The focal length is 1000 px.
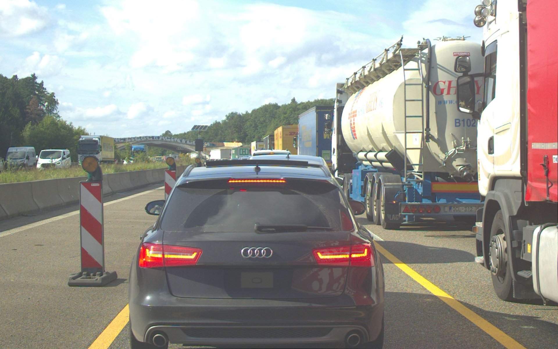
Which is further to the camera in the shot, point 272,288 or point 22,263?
point 22,263

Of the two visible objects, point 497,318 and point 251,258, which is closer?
point 251,258

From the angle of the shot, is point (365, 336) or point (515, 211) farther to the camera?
point (515, 211)

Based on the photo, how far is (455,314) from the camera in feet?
31.7

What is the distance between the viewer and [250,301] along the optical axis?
6.43 metres

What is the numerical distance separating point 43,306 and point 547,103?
209 inches

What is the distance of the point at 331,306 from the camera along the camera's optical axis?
6.57m

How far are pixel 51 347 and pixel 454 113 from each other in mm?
11915

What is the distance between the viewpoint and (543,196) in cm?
883

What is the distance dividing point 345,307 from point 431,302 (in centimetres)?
419

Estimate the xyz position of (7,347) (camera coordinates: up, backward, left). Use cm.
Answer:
(-140, -792, 215)

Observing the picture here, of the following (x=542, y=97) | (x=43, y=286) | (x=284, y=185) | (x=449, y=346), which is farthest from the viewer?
(x=43, y=286)

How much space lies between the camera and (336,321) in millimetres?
6429

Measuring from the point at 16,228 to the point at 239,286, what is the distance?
49.4 feet

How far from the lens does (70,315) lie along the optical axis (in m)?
9.47

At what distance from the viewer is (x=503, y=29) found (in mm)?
10815

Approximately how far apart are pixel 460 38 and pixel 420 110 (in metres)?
1.76

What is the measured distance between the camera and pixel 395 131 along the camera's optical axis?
68.4ft

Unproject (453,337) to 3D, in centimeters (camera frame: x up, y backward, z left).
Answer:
(-141, -852, -151)

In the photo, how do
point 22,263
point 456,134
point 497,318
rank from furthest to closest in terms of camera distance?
point 456,134 > point 22,263 > point 497,318

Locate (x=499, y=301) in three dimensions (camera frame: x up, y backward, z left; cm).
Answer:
(-139, -1073, -239)

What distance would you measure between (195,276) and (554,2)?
3.98m

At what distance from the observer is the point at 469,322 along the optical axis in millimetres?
9298
